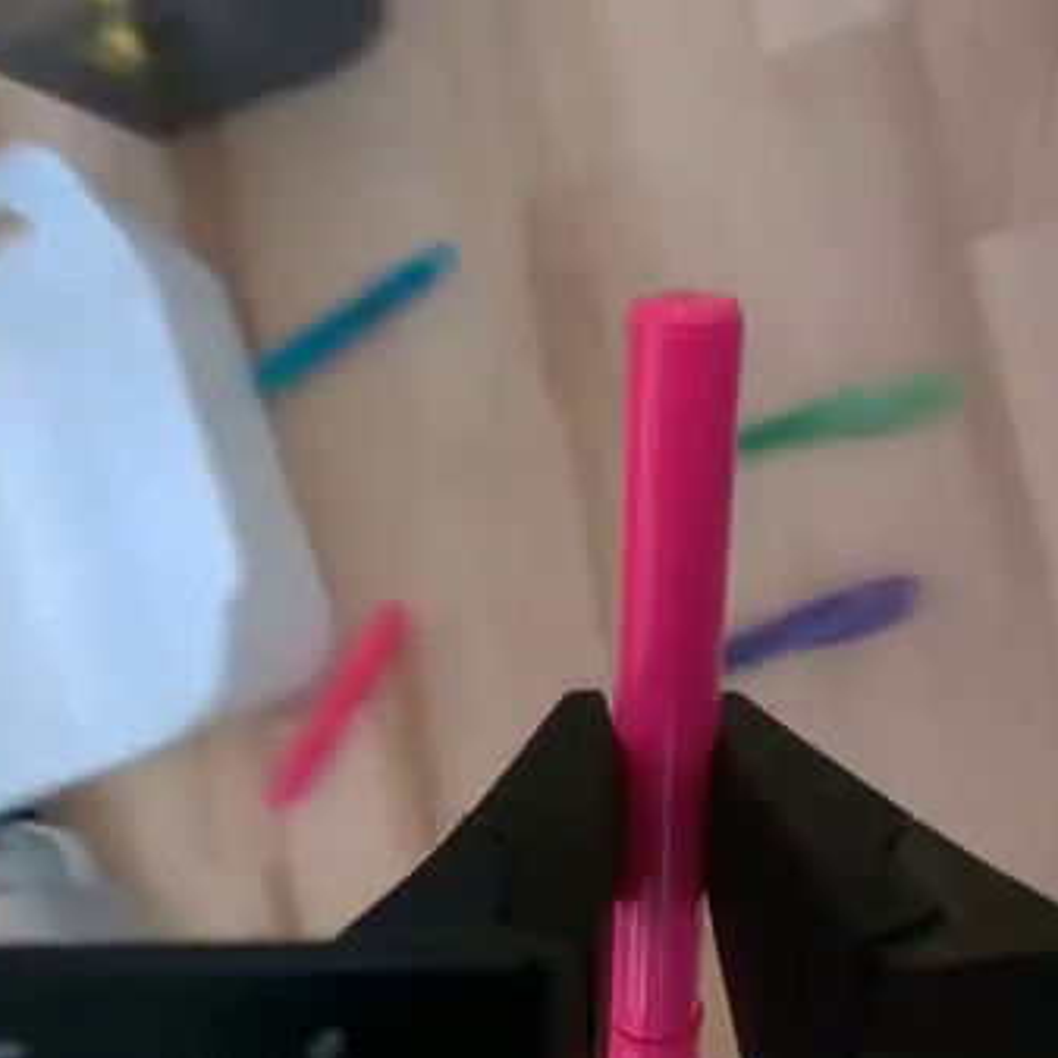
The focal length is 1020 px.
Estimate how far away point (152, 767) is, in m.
0.397
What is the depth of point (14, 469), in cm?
41.6
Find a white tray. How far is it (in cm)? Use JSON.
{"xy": [1, 503], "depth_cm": 41.3}
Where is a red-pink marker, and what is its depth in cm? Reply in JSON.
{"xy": [337, 704], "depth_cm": 37.1}
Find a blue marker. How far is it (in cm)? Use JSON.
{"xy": [359, 312], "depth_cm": 37.5}
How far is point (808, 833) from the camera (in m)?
0.073
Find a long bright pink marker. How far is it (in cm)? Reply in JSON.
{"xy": [663, 594], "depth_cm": 8.8}
